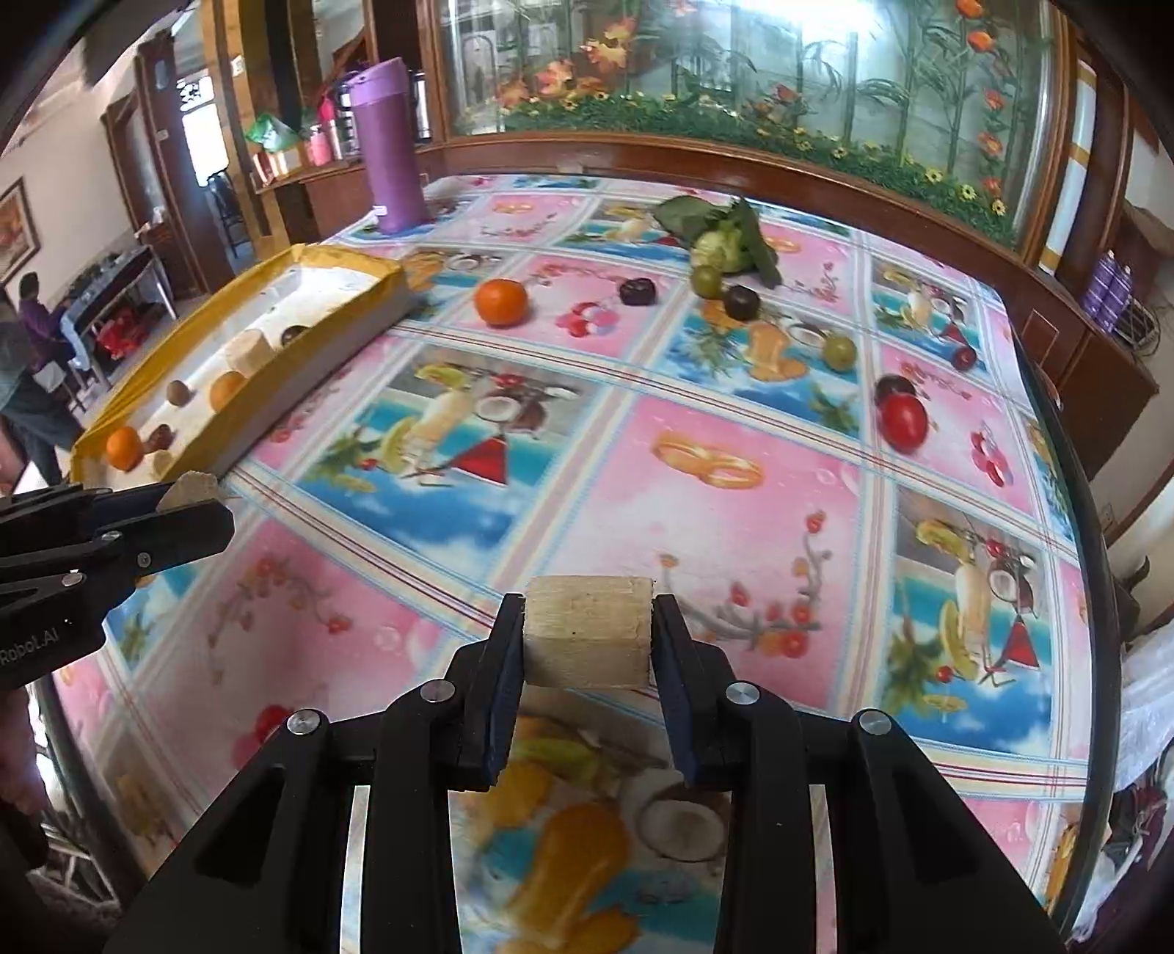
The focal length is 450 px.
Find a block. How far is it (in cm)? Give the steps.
Pixel: (588, 627)
Edges: (523, 632), (650, 632)
Size in the image = 650 - 523 = 127 px
True size ≈ 3.0 cm
Depth = focal length × true size / size in the image = 450 × 3.0 / 127 = 10.6 cm
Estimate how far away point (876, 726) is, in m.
0.06
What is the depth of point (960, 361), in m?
0.26
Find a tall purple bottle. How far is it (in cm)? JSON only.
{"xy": [385, 157], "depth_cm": 36.2}
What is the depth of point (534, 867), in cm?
10.5
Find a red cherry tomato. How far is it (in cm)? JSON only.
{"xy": [902, 422], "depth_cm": 19.5}
